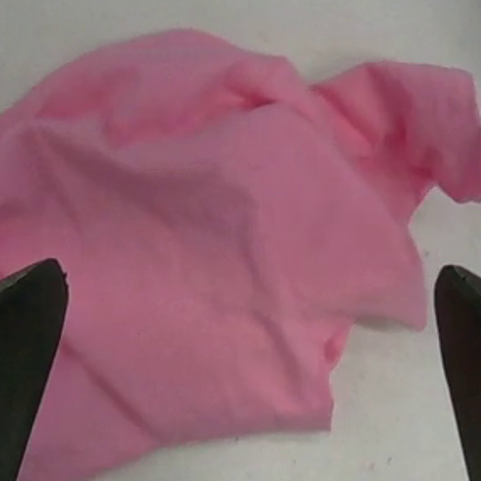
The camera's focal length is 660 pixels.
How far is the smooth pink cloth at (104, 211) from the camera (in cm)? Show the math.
True size ~ 19.3 cm
Opposite edges: (65, 67), (167, 443)
Size in the image = sqrt((167 - 65)**2 + (443 - 67)**2) = 390 px
Depth = focal length * true size / size in the image = 660 * 19.3 / 390 = 32.7 cm
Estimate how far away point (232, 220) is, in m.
0.315
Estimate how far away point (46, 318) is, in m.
0.138
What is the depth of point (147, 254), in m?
0.318
